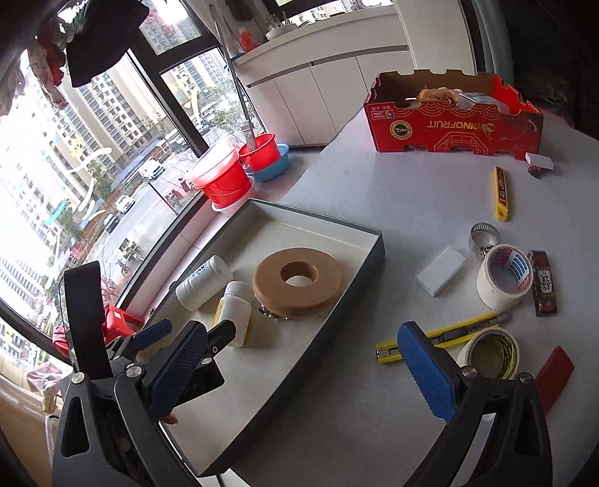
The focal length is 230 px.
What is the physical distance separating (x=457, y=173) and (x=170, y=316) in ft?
1.442

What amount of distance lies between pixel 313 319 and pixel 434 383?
14.9cm

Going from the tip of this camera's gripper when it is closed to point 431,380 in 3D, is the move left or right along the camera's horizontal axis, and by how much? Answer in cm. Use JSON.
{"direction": "right", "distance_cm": 4.9}

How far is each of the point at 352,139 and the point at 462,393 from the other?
0.435 m

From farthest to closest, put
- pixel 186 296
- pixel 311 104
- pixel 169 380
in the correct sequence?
pixel 311 104, pixel 186 296, pixel 169 380

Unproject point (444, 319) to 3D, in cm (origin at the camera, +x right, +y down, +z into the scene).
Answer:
(12.1, 5.4, 16.5)

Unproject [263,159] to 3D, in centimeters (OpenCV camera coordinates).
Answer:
(-24.9, -62.6, 139.5)

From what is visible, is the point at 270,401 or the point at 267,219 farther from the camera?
the point at 267,219

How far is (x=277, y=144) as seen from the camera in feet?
5.158

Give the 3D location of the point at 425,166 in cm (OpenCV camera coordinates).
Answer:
(17.7, -12.9, 28.0)

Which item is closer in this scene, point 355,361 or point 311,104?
point 355,361

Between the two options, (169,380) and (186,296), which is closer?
(169,380)

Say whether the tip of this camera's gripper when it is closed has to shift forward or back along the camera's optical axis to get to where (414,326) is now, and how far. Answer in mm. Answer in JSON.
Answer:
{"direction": "back", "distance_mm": 33}

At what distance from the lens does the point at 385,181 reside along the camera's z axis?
0.292 m

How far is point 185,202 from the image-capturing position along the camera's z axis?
1.432 m

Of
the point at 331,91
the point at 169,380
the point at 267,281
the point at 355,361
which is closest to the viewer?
the point at 169,380

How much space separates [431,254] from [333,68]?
119.4 centimetres

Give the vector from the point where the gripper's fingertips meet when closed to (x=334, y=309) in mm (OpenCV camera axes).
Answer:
(24, 5, 46)

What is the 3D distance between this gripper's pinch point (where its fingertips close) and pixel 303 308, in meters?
0.048

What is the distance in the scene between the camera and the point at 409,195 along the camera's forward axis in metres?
0.260

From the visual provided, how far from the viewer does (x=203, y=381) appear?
126 millimetres

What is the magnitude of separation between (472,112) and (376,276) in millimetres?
268

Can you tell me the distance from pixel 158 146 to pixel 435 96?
4.992 feet

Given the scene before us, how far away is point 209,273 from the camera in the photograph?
0.253 metres

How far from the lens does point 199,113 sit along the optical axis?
4.099 feet

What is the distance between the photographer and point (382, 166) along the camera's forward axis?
312mm

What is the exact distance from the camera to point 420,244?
216 millimetres
